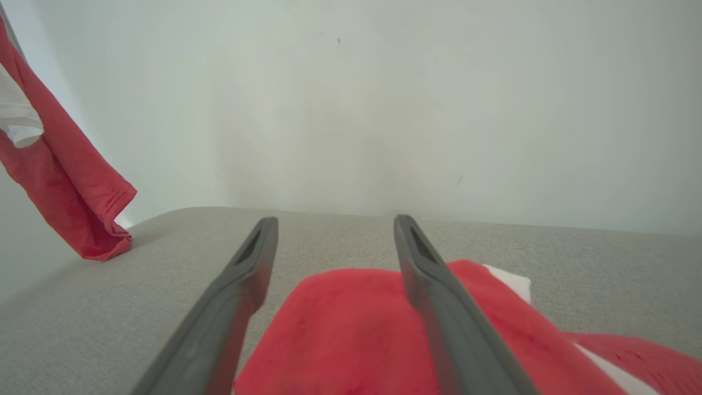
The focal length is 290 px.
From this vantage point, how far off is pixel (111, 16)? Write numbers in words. Seventy-four centimetres.
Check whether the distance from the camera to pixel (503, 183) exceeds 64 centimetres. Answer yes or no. No.
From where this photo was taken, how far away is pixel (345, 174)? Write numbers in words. Fifty-nine centimetres.
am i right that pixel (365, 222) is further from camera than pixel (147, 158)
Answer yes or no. No.
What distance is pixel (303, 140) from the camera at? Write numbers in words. Sixty-one centimetres.
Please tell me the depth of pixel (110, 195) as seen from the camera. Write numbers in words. Thirty-nine centimetres.
